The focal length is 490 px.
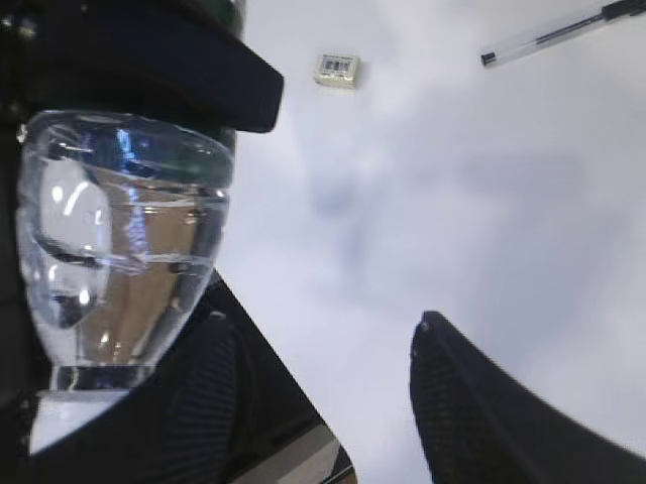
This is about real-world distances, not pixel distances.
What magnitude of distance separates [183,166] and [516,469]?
0.351 ft

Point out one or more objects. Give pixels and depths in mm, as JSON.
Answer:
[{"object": "bottle", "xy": [122, 243], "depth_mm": 130}, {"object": "eraser", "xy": [338, 69], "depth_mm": 380}]

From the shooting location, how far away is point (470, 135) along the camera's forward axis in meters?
0.36

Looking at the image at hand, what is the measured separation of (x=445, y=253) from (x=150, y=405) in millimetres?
300

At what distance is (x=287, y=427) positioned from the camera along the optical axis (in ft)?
2.50

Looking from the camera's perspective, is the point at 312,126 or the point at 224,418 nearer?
the point at 224,418

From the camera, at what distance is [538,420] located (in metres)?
0.07

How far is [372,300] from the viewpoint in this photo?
36.6 cm

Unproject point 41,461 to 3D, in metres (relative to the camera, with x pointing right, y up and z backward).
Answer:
(-0.036, -0.030, -0.064)

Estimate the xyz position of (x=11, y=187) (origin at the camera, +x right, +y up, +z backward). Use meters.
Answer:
(-0.270, 0.031, -0.430)

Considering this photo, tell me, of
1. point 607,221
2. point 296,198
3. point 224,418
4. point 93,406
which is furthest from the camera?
point 296,198

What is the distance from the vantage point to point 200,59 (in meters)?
0.13

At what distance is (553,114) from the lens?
347mm

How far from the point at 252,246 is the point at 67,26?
29.0 cm

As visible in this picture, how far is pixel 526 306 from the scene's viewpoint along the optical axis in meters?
0.34

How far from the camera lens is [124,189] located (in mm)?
129

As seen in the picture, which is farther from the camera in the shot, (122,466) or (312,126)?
(312,126)

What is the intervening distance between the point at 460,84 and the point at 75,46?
30.3cm
